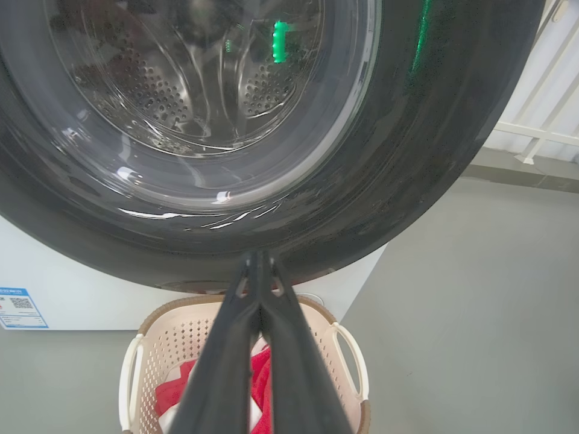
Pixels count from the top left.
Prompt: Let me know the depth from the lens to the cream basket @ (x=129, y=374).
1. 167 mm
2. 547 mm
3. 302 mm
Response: 3.

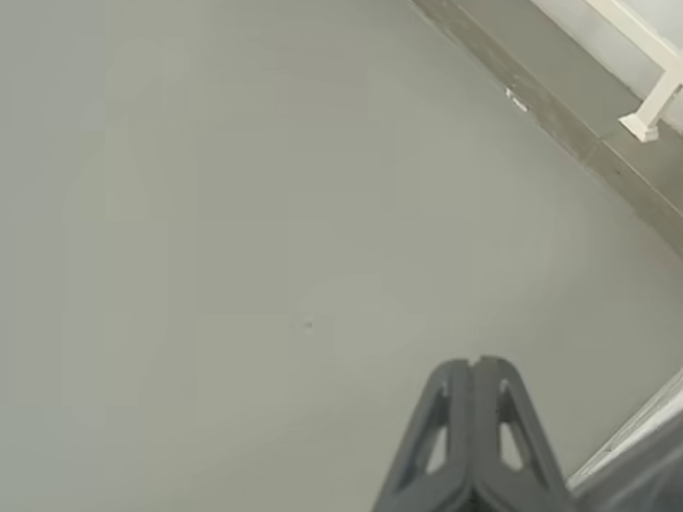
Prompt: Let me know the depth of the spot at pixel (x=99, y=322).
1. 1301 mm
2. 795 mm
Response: 2.

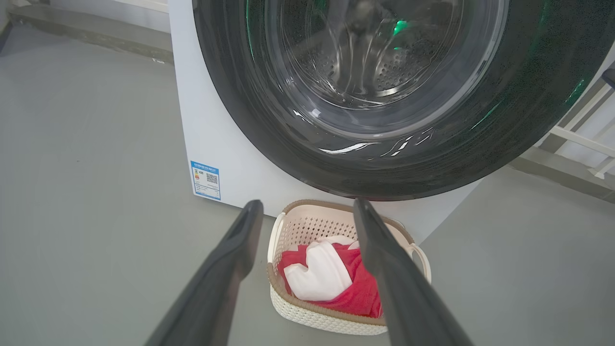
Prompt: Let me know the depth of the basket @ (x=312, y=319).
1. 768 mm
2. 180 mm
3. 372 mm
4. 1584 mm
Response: 3.

